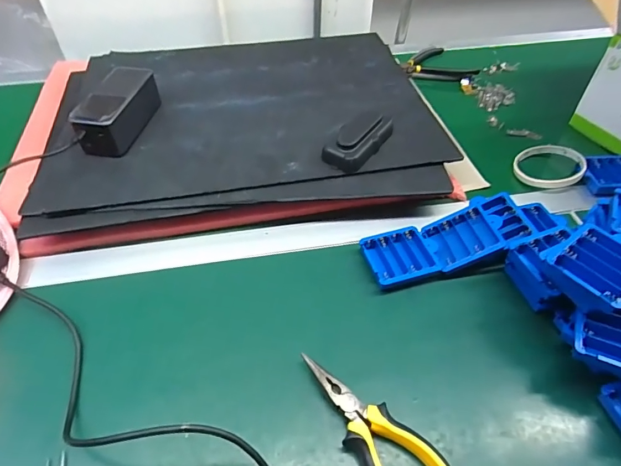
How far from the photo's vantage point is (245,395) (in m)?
0.357

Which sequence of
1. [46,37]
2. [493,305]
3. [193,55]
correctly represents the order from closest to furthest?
[493,305] → [193,55] → [46,37]

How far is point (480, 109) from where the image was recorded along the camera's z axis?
660 millimetres

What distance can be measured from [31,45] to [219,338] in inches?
45.62

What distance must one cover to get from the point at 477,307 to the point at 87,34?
102.5 cm

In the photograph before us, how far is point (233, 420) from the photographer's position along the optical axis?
344 mm

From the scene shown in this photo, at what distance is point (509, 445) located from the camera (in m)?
0.335

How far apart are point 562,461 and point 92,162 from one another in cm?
55.4

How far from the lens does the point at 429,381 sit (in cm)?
37.0

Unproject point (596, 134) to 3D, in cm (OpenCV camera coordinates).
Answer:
(40.6, -13.9, 58.7)

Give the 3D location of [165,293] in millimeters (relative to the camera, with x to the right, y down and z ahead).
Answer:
(-148, 61, 424)

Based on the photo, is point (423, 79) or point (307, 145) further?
point (423, 79)

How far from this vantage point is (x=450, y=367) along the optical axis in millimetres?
382

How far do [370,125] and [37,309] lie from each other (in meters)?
0.408

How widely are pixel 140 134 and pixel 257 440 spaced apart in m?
0.391

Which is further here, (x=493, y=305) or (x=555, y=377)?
(x=493, y=305)

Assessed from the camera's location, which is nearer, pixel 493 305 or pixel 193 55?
pixel 493 305

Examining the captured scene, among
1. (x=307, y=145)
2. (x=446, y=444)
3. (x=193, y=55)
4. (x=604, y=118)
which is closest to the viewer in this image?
(x=446, y=444)

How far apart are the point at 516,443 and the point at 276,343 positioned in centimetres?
21.5

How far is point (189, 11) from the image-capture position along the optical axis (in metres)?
0.956

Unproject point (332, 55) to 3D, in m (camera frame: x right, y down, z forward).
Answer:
(0.035, -0.285, 0.664)

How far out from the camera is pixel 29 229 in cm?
44.6

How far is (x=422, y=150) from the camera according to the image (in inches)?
20.11
